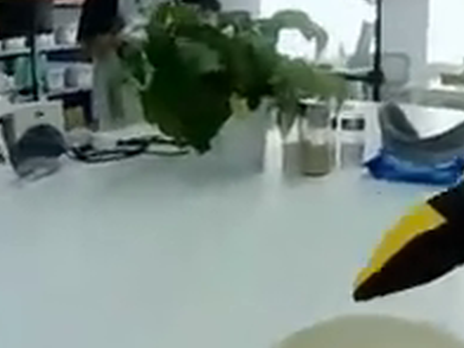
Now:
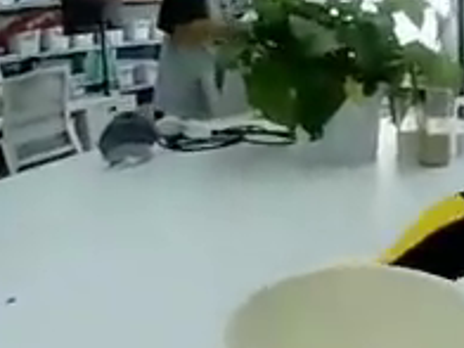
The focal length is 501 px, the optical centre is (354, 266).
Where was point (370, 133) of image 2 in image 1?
[257, 145]
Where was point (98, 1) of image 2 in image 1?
[30, 4]
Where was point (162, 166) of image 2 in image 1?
[69, 178]
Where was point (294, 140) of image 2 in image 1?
[188, 152]
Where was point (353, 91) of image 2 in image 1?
[238, 106]
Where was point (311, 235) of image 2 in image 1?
[178, 246]
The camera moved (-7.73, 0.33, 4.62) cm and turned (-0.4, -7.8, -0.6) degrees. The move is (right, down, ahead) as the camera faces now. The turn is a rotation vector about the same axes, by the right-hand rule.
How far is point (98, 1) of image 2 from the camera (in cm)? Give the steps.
Same point in image 1: (30, 4)
Lens distortion: too large to triangulate
Depth ≈ 329.3 cm
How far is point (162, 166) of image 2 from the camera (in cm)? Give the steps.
Same point in image 1: (69, 178)
Lens distortion: too large to triangulate
Depth ≈ 83.5 cm
